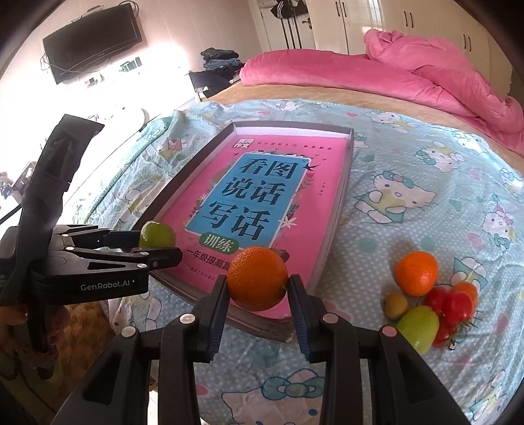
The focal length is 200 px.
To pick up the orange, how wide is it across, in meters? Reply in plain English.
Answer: That'd be about 0.03 meters.
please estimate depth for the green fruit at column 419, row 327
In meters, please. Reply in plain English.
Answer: About 0.10 meters from the camera.
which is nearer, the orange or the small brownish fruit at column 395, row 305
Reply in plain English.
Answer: The orange, it seems.
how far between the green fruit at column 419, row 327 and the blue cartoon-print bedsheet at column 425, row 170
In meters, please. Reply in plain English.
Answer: About 0.25 meters.
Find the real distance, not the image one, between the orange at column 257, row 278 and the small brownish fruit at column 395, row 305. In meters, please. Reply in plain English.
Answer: Estimated: 0.12 meters.
